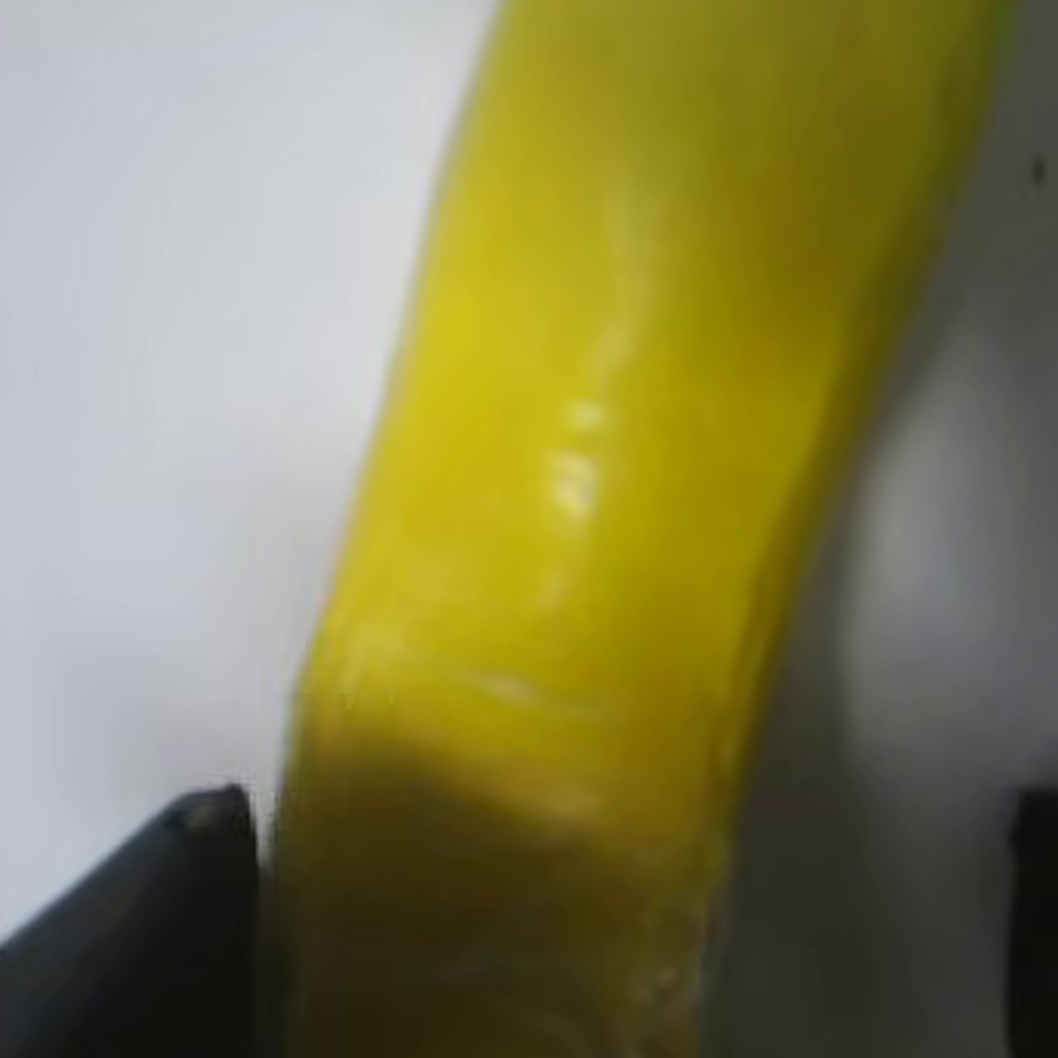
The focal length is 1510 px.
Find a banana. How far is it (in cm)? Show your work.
Location: (720, 128)
Edge pixels: (364, 481), (801, 575)
Apparent size = √((801 - 364)² + (575 - 481)²) = 447 px
Actual size ≈ 3.0 cm
Distance = focal length × actual size / apparent size = 1510 × 3.0 / 447 = 10.1 cm
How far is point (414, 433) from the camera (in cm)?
10.1
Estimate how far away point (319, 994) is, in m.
0.10
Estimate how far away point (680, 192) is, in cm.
9.3
